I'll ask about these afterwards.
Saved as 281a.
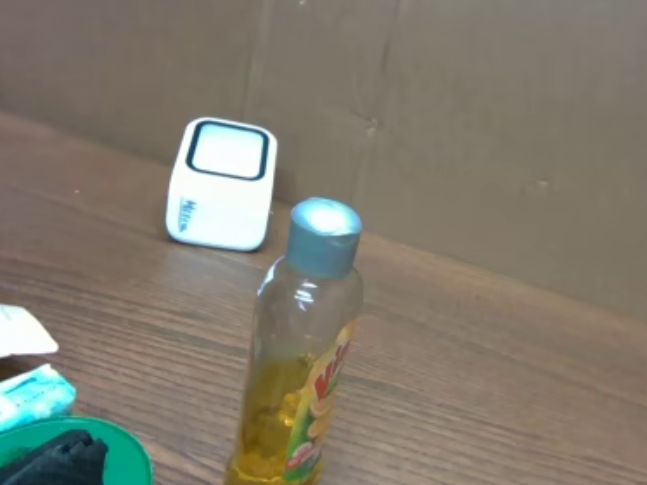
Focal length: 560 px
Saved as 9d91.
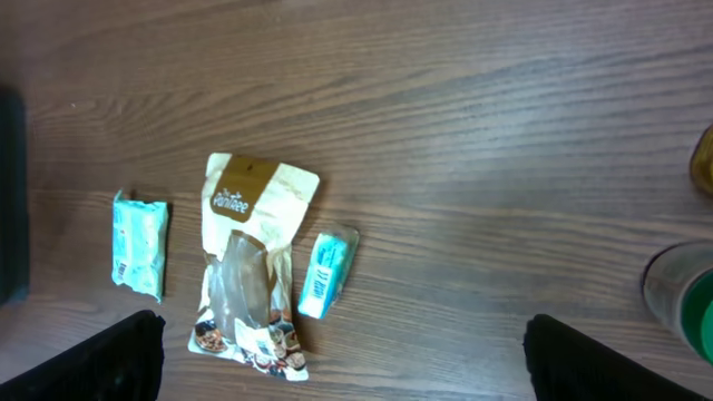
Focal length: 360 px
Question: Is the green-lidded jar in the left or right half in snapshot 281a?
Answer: left

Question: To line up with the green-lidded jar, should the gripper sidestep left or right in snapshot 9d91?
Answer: right

